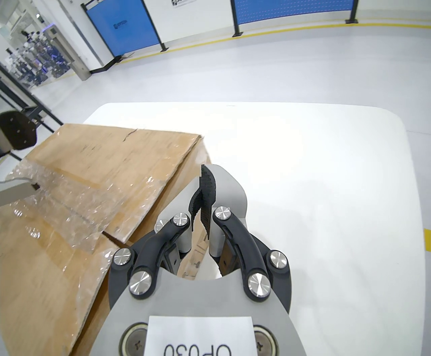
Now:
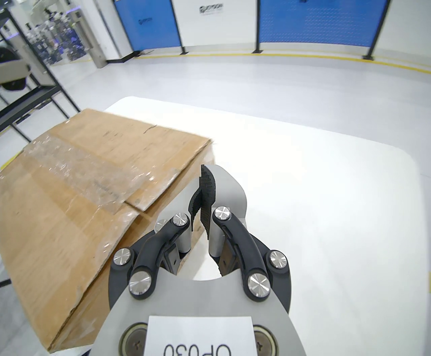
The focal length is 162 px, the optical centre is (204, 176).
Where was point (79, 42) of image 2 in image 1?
[62, 58]
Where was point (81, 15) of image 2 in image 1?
[57, 31]
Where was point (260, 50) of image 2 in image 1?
[240, 33]
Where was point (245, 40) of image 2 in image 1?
[223, 25]
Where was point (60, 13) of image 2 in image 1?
[37, 33]
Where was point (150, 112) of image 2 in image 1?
[126, 115]
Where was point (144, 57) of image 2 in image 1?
[126, 61]
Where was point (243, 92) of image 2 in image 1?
[228, 79]
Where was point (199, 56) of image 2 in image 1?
[180, 50]
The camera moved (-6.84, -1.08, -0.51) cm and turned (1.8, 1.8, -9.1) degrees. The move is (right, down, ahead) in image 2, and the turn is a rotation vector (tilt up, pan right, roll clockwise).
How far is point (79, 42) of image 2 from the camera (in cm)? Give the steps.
Match in image 1: (62, 58)
Lens distortion: too large to triangulate
Depth ≈ 341.9 cm
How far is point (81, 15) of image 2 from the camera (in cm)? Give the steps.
Match in image 1: (57, 31)
Lens distortion: too large to triangulate
Depth ≈ 285.2 cm
